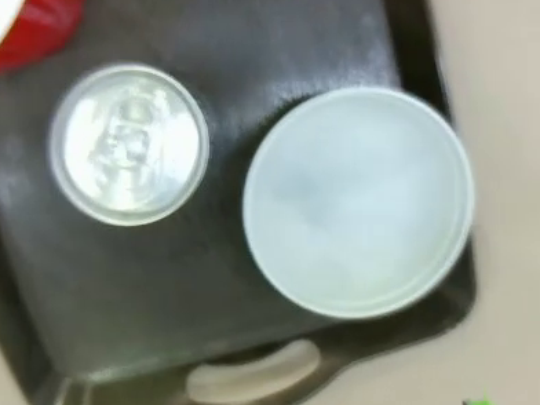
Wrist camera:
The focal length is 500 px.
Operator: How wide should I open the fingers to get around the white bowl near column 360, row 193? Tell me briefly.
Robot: About 12.5 cm across.
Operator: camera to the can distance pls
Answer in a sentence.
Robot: Its depth is about 25.8 cm.
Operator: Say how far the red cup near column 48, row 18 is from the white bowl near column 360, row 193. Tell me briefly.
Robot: Approximately 18.7 cm.
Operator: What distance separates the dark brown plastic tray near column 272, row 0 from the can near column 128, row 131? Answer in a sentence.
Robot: I get 10.5 cm.
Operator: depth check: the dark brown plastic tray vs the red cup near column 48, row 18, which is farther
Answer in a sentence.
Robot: The dark brown plastic tray sits farther back.
